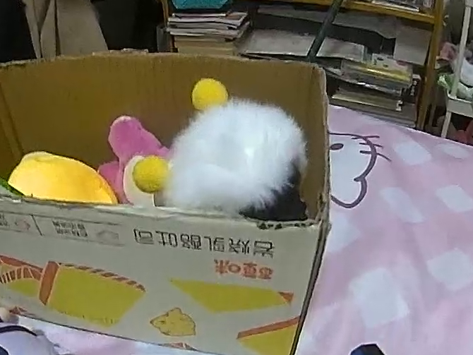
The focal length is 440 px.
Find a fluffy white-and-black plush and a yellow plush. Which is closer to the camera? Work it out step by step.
Fluffy white-and-black plush: pixel (238, 159), depth ≈ 15.3 cm
Yellow plush: pixel (42, 175), depth ≈ 27.6 cm
Compare the depths: 15.3 < 27.6
Closer: fluffy white-and-black plush
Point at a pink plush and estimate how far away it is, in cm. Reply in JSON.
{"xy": [128, 140], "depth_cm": 29.0}
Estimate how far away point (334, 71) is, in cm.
96.8
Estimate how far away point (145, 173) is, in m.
0.176
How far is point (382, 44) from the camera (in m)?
0.925
